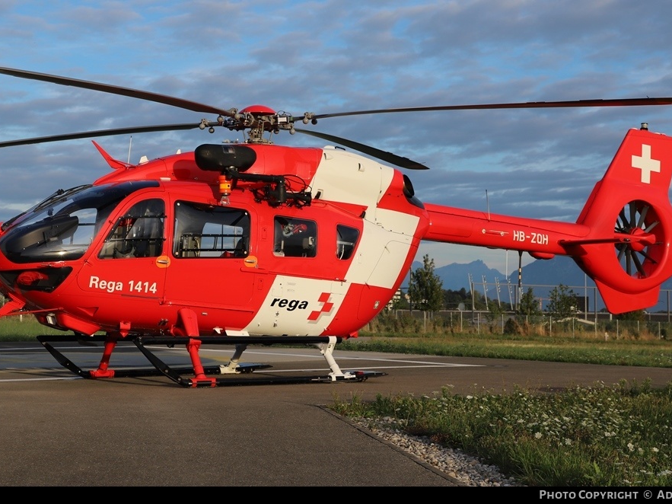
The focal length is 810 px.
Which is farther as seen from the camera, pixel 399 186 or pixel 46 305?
pixel 399 186

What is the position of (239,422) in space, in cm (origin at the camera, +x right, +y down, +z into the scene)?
(-99, 174, 826)

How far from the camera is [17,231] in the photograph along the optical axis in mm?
11124

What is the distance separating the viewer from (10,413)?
8.64 metres

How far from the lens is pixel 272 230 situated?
12.7 metres

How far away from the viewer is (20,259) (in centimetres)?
1104

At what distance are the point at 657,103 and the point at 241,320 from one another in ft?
22.7

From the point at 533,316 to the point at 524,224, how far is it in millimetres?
30038

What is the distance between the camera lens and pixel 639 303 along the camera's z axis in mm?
18588

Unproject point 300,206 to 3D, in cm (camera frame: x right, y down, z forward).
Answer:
(-58, -73, 1299)

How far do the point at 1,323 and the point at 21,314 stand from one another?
20299mm

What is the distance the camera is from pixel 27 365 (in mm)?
15298

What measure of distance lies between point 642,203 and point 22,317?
2726 centimetres

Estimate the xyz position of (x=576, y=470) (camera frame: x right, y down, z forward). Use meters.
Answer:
(1.64, 1.49, 5.52)

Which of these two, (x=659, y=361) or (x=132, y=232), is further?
(x=659, y=361)

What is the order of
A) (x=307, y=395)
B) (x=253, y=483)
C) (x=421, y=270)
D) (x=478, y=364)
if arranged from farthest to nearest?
(x=421, y=270), (x=478, y=364), (x=307, y=395), (x=253, y=483)

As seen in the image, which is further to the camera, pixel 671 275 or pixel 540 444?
pixel 671 275

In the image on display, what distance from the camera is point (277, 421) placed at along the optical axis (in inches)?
328

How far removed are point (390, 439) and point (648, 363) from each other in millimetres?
12705

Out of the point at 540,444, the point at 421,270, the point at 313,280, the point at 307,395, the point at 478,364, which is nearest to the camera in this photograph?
the point at 540,444

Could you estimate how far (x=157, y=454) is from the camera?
644cm

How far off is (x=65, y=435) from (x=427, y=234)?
9422mm

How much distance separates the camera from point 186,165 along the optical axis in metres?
13.1
